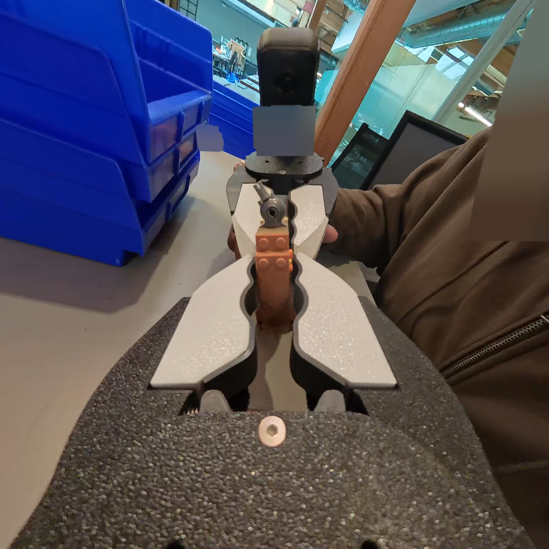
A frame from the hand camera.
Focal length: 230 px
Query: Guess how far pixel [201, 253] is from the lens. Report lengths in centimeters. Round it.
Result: ~26 centimeters
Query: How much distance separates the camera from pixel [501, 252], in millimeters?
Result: ~219 millimeters
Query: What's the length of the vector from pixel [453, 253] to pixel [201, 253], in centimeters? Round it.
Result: ~28 centimeters
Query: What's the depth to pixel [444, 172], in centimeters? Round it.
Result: ~32 centimeters
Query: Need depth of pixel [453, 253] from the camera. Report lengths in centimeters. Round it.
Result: ~26 centimeters
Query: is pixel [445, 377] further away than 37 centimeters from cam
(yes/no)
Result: No
